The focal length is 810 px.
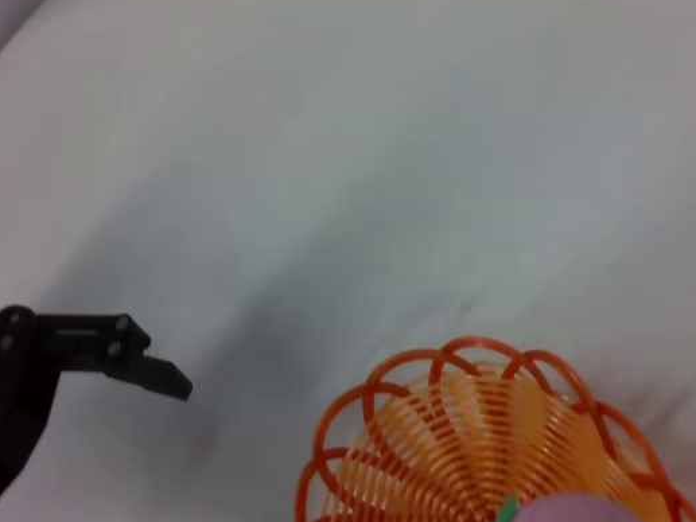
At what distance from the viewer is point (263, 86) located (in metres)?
0.455

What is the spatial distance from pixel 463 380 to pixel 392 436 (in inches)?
1.32

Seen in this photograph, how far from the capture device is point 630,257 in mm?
295

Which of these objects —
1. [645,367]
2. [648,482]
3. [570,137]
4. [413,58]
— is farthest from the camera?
[413,58]

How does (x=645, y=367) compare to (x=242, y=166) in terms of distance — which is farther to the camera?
(x=242, y=166)

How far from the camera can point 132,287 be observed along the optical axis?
1.438 feet

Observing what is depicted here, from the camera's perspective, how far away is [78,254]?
47.6 cm

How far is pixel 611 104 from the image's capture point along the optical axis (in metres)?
0.329

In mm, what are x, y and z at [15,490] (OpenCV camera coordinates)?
(-165, 115, 415)

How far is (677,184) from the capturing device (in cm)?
29.8

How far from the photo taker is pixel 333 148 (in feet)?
1.326

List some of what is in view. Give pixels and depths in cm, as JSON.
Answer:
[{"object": "basket", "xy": [404, 480], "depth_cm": 28.4}]

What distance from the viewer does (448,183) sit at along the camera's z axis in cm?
35.5

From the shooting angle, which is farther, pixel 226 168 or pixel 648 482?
pixel 226 168

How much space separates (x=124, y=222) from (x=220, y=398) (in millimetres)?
145

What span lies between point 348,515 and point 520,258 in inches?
4.65

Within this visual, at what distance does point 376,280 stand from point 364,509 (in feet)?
0.347

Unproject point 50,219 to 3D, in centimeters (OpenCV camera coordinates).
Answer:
(-18.2, -2.5, 50.8)
